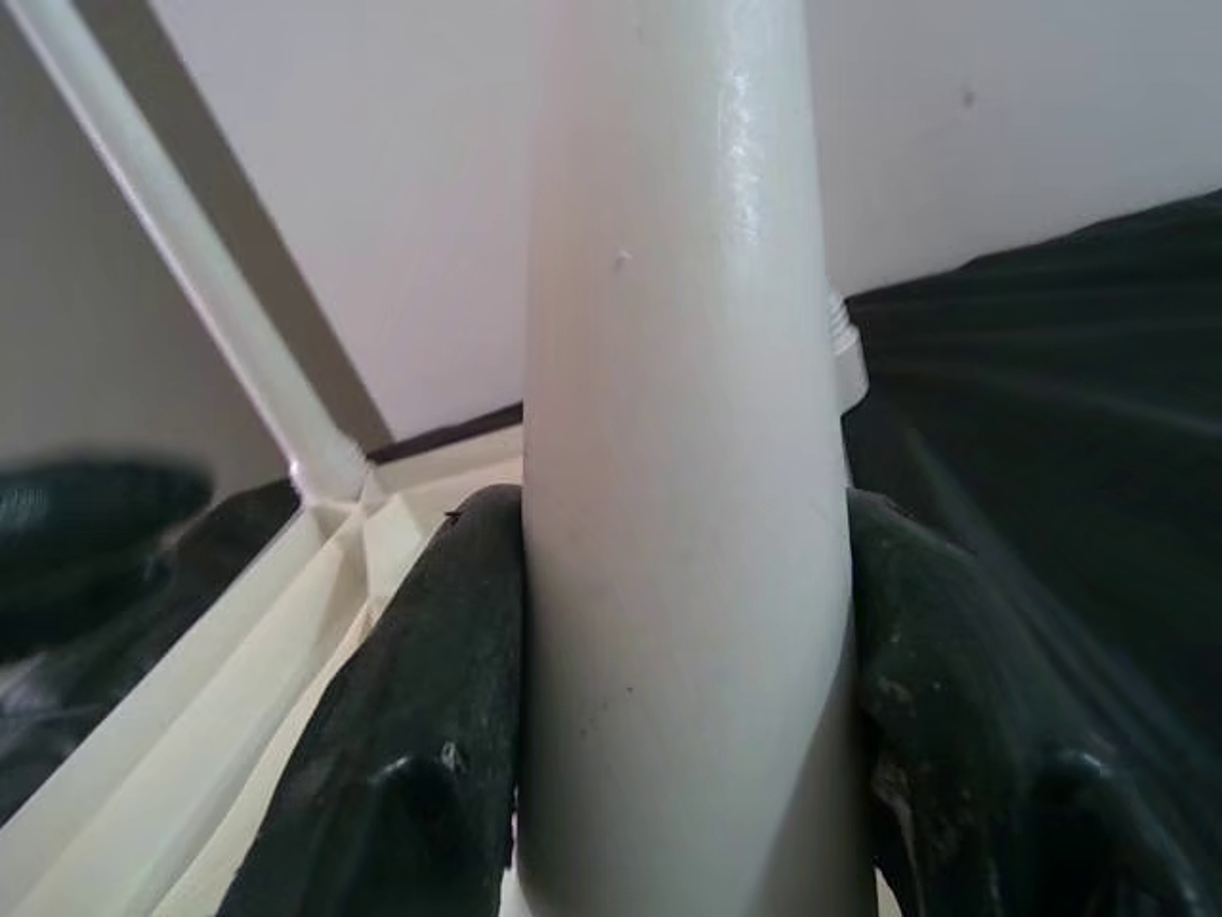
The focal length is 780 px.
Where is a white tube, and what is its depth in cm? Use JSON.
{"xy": [690, 788], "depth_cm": 6.4}
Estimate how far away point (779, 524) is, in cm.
6.8
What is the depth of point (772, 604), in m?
0.07
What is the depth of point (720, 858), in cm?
6.3
